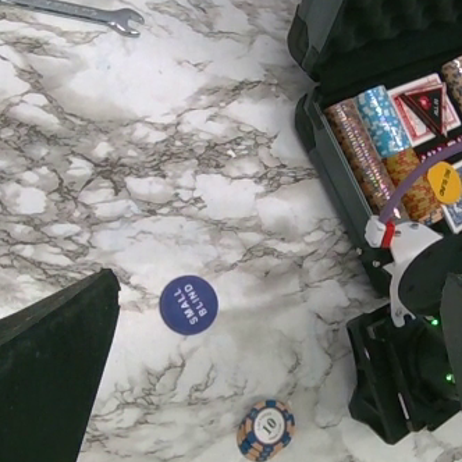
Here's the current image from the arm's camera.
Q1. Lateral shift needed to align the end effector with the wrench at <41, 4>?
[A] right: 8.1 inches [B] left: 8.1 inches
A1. B

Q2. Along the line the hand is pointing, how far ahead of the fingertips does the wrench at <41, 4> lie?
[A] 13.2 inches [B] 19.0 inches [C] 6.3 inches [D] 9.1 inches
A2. A

